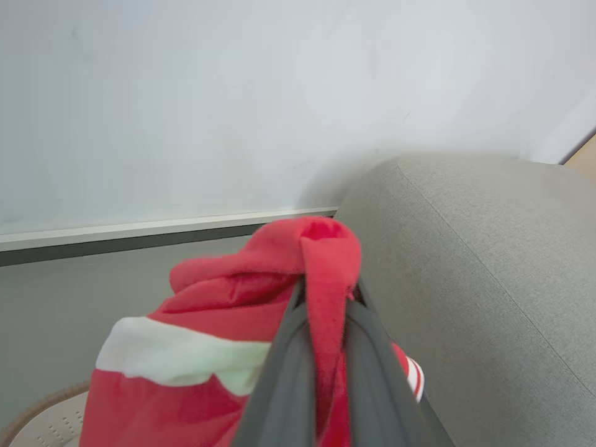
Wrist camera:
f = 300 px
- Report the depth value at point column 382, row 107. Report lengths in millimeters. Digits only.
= 641
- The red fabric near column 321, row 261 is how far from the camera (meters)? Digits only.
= 0.09
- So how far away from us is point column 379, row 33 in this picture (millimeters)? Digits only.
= 513
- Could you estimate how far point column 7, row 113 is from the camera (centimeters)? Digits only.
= 38
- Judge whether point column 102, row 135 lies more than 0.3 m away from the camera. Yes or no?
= yes
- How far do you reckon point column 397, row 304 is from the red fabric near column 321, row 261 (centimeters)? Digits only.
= 50
